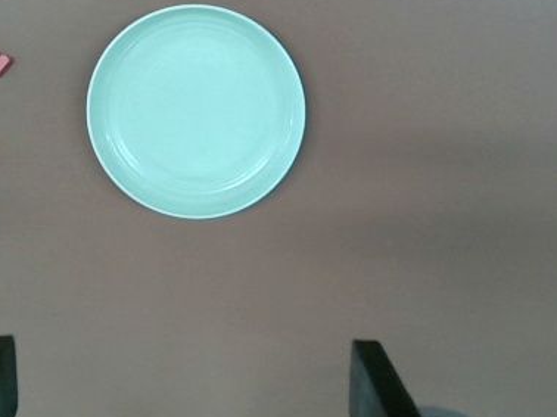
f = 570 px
Operator: How wide is the blue plate @ 195,92 from the gripper's point of view? Tell me briefly.
Robot: 0.197 m wide.
